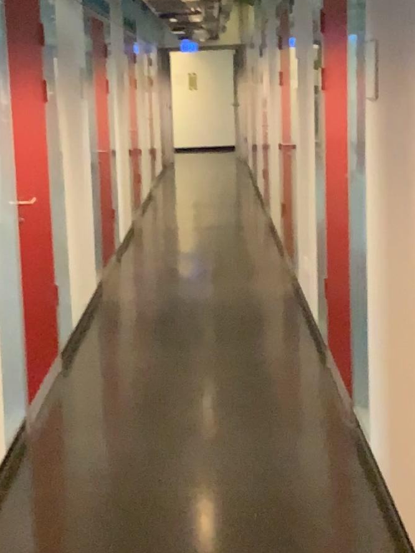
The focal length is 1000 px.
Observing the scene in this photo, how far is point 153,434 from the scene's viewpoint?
14.8 feet

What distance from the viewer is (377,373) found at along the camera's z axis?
12.2 feet

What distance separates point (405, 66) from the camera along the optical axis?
3120 mm

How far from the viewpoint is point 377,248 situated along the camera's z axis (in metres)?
3.67

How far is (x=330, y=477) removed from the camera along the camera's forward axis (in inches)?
160

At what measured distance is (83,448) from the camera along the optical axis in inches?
173
